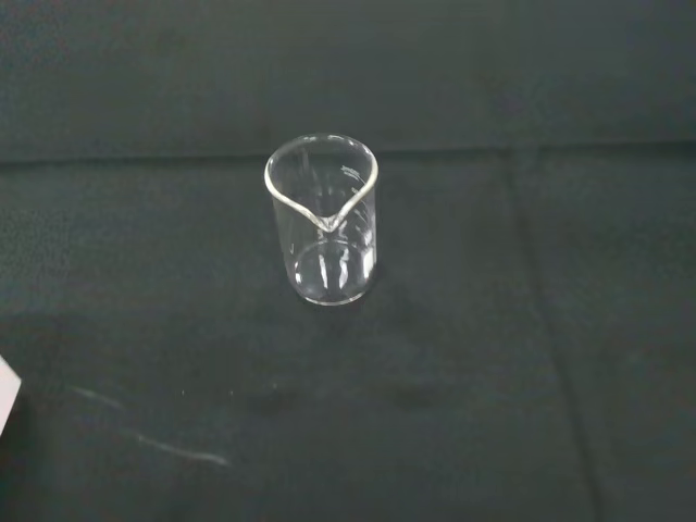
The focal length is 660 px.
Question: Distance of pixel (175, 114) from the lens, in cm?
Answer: 59.3

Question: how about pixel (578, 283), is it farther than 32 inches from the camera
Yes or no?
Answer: no

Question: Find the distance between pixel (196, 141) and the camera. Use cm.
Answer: 56.9

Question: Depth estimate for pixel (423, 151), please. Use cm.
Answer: 55.3

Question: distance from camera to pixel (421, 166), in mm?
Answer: 542

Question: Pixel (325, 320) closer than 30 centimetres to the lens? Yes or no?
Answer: no

